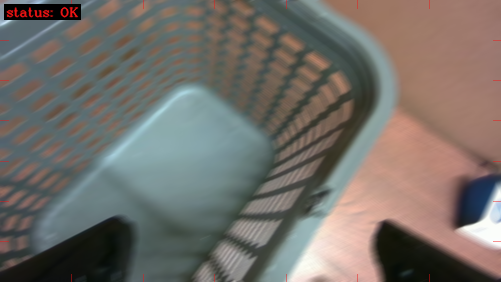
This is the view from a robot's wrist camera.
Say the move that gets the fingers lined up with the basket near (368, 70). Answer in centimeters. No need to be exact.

Right by 11 centimeters, up by 3 centimeters

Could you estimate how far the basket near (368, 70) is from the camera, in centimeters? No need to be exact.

Roughly 23 centimeters

